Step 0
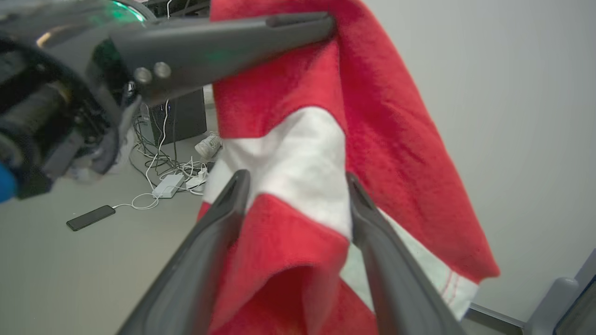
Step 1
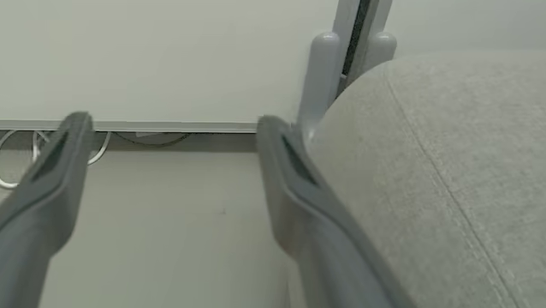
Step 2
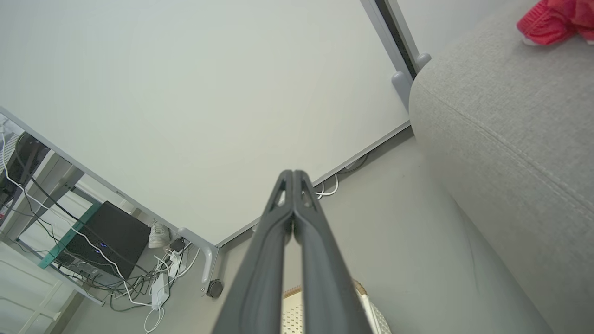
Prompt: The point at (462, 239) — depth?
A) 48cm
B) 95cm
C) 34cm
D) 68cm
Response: A

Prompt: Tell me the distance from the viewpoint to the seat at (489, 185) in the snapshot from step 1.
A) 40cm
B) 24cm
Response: B

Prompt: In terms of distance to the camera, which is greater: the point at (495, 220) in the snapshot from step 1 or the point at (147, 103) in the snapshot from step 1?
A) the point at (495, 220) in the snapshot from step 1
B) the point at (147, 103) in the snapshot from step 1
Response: B

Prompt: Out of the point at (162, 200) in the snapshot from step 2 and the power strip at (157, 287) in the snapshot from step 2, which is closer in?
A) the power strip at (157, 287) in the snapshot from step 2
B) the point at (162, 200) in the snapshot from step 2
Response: B

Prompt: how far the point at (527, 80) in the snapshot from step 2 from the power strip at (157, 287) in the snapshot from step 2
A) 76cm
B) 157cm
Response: B

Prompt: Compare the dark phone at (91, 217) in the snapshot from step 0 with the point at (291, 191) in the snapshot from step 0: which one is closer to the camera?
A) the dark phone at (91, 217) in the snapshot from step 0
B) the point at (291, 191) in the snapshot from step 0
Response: B

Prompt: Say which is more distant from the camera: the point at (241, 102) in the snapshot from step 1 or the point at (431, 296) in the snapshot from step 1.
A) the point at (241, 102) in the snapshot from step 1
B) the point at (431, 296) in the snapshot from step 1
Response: A

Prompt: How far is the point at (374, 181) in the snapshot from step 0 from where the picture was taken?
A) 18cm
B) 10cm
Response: B

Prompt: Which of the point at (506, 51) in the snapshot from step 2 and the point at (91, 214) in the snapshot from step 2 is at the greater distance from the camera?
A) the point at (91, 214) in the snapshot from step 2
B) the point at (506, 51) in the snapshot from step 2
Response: A

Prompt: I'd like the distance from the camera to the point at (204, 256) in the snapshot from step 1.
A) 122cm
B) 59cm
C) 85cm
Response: B

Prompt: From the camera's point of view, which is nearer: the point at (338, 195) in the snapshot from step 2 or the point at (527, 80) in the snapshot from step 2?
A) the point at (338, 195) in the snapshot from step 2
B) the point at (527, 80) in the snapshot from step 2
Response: B

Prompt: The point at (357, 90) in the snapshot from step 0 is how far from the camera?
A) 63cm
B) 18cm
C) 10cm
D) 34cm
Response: C

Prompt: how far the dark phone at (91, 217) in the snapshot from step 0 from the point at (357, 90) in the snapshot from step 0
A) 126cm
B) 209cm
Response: A

